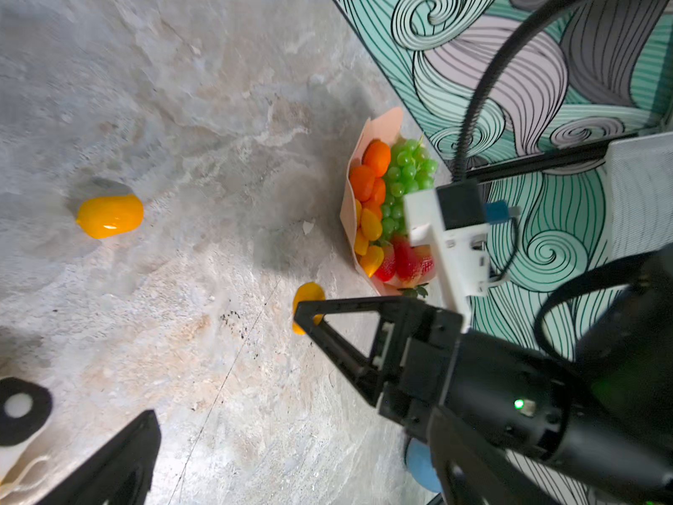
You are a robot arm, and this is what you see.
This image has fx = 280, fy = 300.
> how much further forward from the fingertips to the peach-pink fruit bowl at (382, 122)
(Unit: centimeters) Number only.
33.9
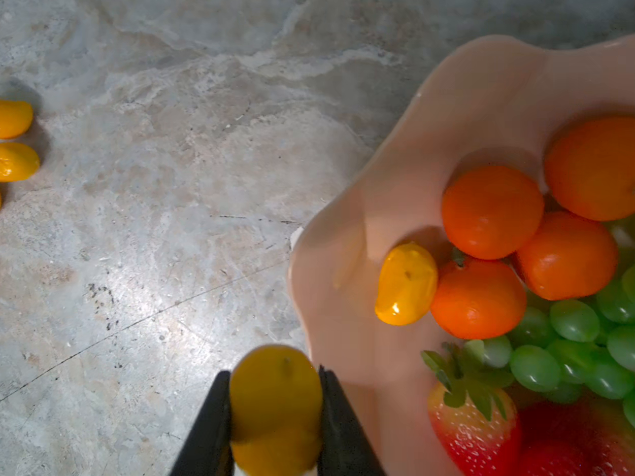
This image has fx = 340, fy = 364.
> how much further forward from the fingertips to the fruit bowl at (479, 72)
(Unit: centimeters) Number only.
7.6
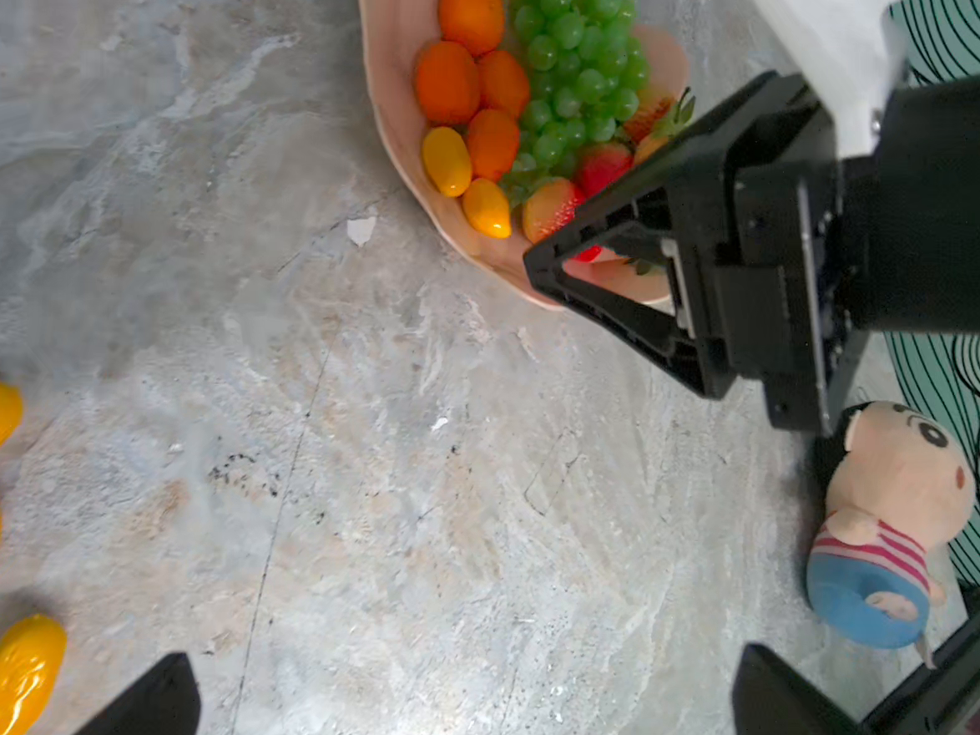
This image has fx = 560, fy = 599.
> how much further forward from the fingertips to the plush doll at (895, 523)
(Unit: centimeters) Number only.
24.9
